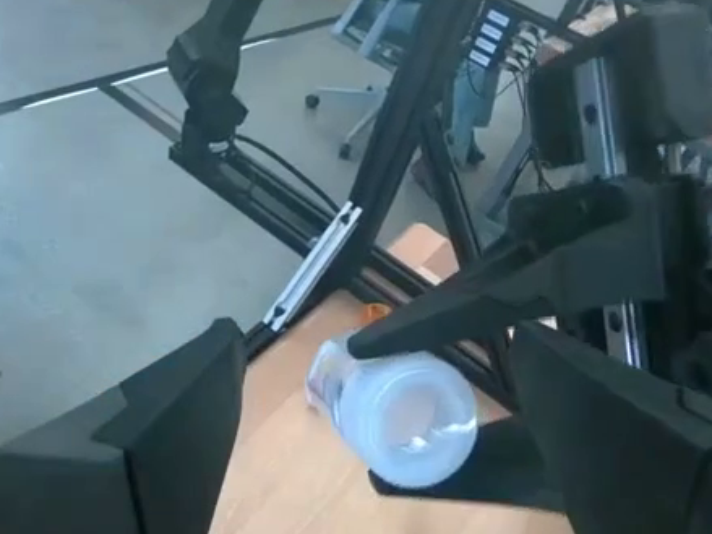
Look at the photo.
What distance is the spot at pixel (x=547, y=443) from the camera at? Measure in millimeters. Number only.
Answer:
93
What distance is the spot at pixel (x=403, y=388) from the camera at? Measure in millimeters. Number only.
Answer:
145
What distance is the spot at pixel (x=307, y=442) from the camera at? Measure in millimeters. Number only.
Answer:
459
